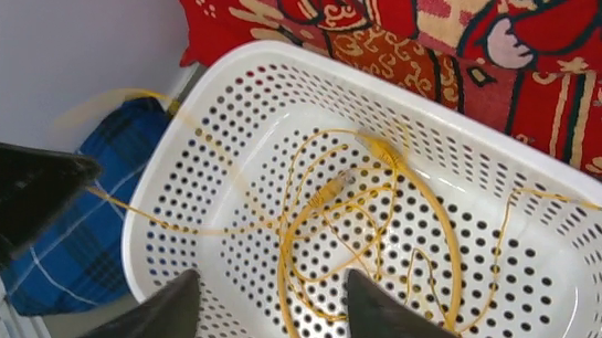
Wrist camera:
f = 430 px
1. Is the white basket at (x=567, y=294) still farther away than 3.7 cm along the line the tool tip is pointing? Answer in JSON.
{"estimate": true}
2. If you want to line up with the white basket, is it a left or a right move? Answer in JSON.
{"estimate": "right"}
